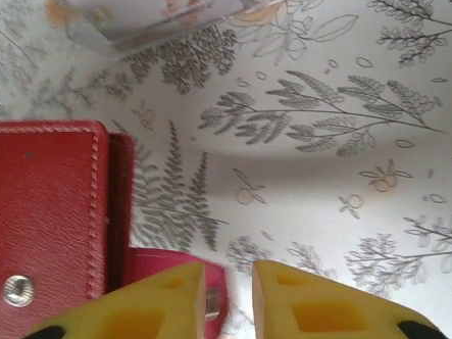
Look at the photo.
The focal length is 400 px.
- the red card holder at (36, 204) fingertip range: 7 cm
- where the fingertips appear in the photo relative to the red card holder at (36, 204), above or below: below
